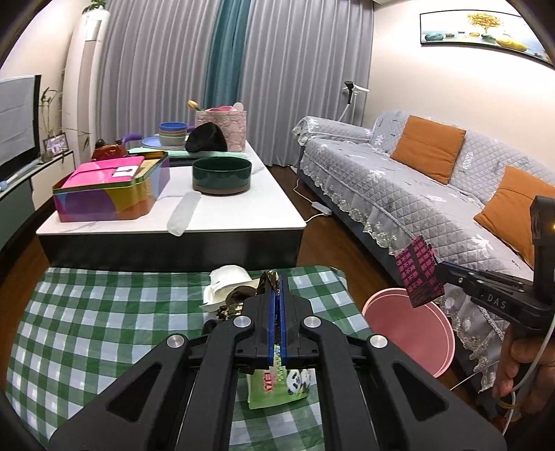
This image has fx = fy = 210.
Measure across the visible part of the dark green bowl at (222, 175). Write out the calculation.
Physical size ≈ 13.8 cm
Edge pixels: (191, 176), (251, 176)
Size in the image = 251 - 191 = 60 px
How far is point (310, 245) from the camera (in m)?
1.071
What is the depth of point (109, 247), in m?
0.304
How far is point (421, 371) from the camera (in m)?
0.046
